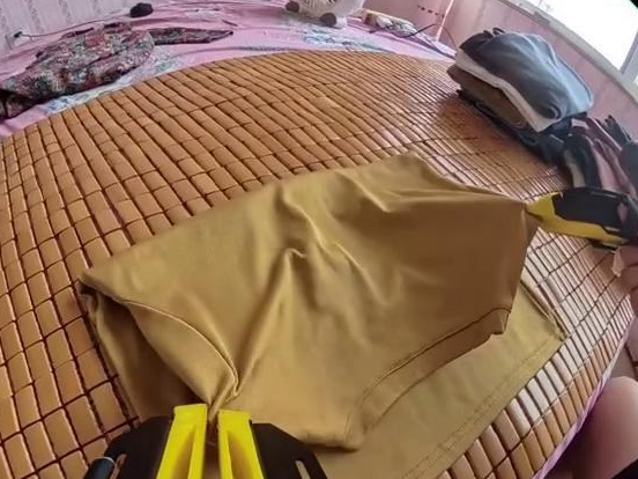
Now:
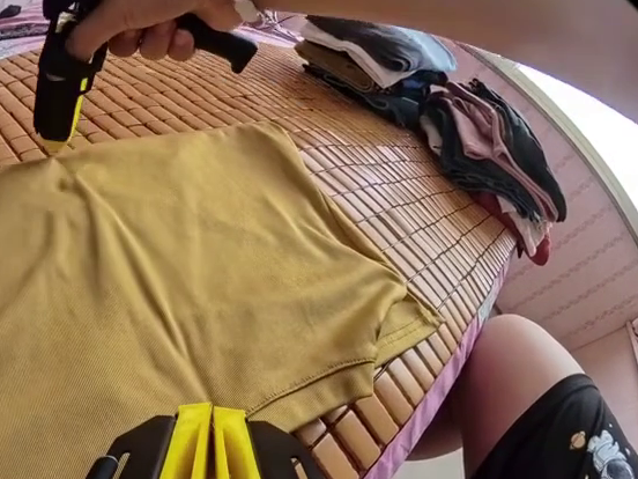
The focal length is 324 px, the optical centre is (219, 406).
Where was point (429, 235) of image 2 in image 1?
[574, 300]
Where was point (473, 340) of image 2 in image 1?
[595, 399]
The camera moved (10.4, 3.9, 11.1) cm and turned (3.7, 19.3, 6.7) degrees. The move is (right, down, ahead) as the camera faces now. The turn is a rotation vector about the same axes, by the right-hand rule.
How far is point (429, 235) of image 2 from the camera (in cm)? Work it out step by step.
Match in image 1: (574, 300)
Lens distortion: too large to triangulate
Depth by eye ≈ 34.1 cm
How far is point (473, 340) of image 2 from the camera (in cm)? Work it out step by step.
Match in image 1: (595, 399)
Lens distortion: too large to triangulate
Depth by eye ≈ 33.8 cm
